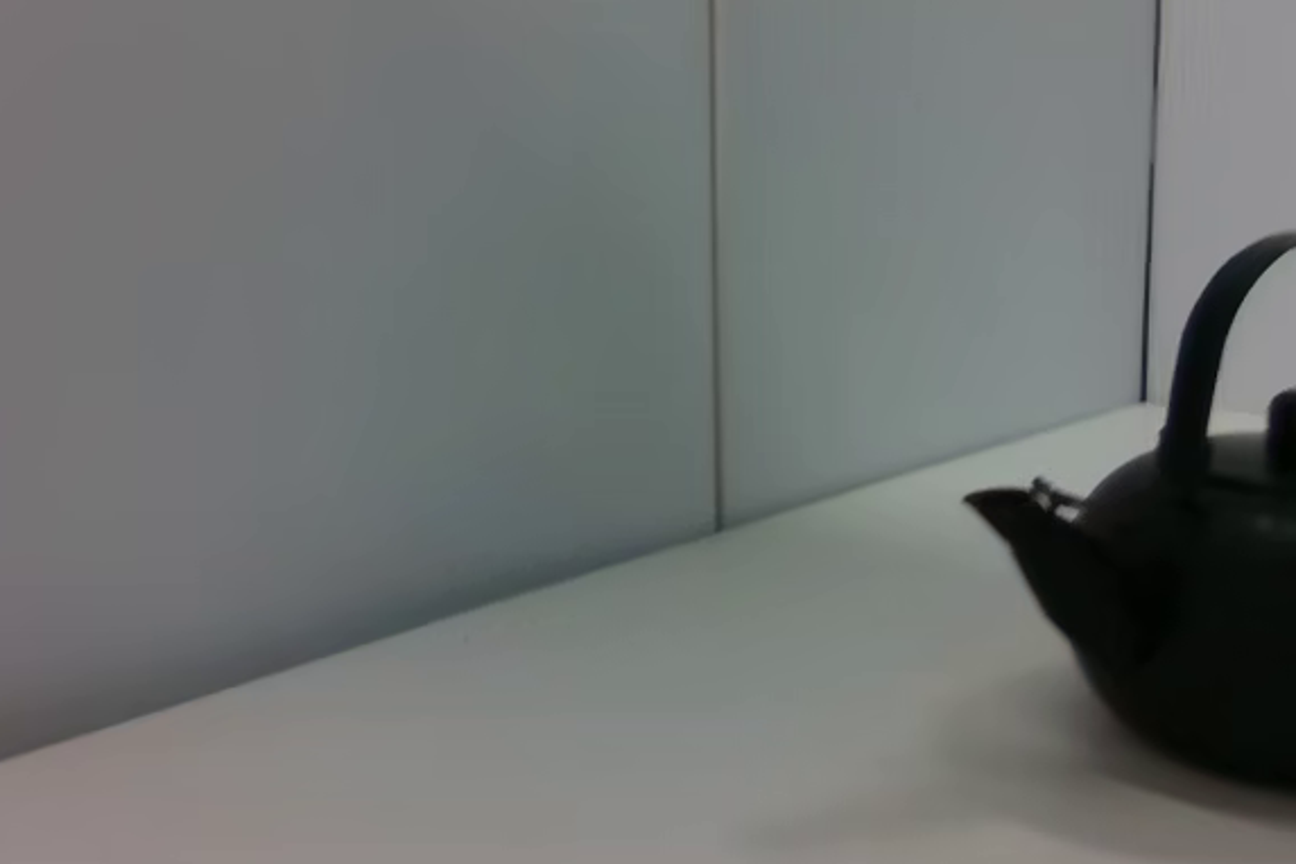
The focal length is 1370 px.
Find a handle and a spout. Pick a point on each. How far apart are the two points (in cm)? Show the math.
Handle: at (1184, 455), depth ≈ 39.6 cm
Spout: at (1082, 586), depth ≈ 38.2 cm
Difference in the image plane ≈ 4.9 cm
Depth difference = 39.6 - 38.2 = 1.4 cm
Straight-line distance = sqrt(difference in the image plane^2 + depth difference^2) = sqrt(4.9^2 + 1.4^2) = 5.1 cm
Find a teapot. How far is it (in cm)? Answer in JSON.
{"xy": [1163, 573], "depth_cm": 38.5}
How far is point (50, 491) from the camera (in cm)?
45.6
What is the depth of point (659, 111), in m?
0.596
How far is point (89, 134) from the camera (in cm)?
44.8
